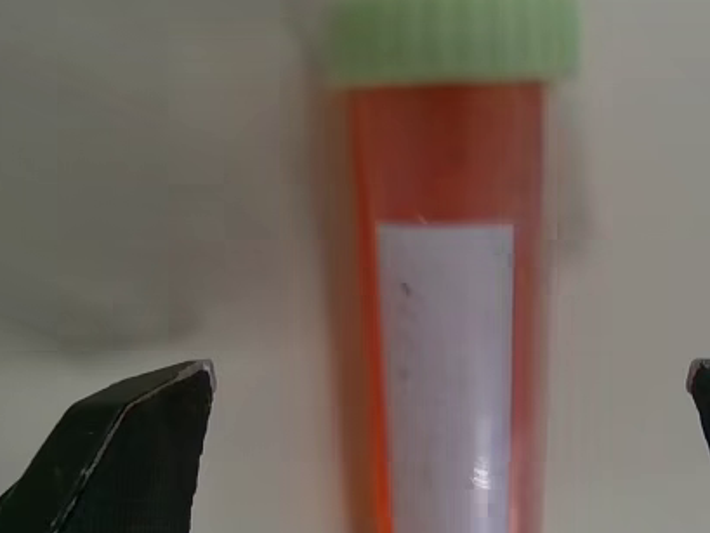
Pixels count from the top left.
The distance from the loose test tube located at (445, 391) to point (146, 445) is 0.044 m.
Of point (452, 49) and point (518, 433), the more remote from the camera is point (518, 433).
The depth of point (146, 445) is 0.077 m.
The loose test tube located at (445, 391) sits 0.101 m from the camera.
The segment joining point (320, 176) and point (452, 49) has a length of 0.030 m.
